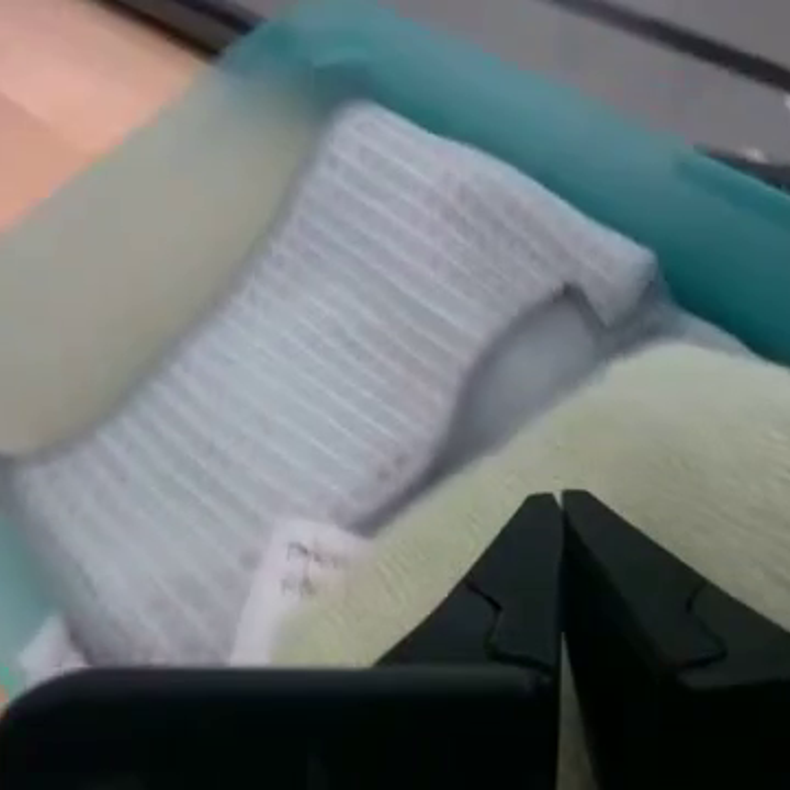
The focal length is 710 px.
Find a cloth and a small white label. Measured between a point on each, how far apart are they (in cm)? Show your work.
Cloth: pixel (286, 424), depth: about 19.7 cm
Small white label: pixel (299, 556), depth: about 16.7 cm
Difference across the image: about 3.2 cm
Depth difference = 19.7 - 16.7 = 3.0 cm
Straight-line distance = sqrt(difference across the image^2 + depth difference^2) = sqrt(3.2^2 + 3.0^2) = 4.4 cm
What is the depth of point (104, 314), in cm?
25.9
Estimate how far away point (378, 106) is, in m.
0.228
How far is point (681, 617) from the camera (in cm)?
6.7
